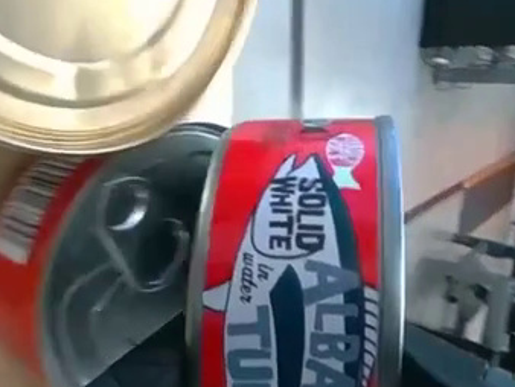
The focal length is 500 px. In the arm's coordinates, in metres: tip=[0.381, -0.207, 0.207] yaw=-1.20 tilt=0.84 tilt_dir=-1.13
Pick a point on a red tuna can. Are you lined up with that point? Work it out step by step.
Red tuna can: pixel (300, 303)
Where the gripper would land, going straight down: (192, 288)
Error right in the picture ≈ -0.020 m (as if seen from straight overhead; perspective puts the point's pixel right of the landing spot)
Error up in the picture ≈ 0.017 m (as if seen from straight overhead; perspective puts the point's pixel below the landing spot)
Picture right, in the arm's axes = (cos(yaw), sin(yaw)) = (cos(-1.20), sin(-1.20)) = (0.362, -0.932)
Picture up, in the arm's axes = (-sin(yaw), cos(yaw)) = (0.932, 0.362)
Move = error right × picture right + error up × picture up = -0.020 × (0.362, -0.932) + 0.017 × (0.932, 0.362) = (0.009, 0.025) m
Target = tip + move = (0.381, -0.207) + (0.009, 0.025) = (0.390, -0.182) m
Distance to move = √(0.009² + 0.025²) = 0.027 m
Lined up (within 0.02 m)? 0.027 ≥ 0.02, so no
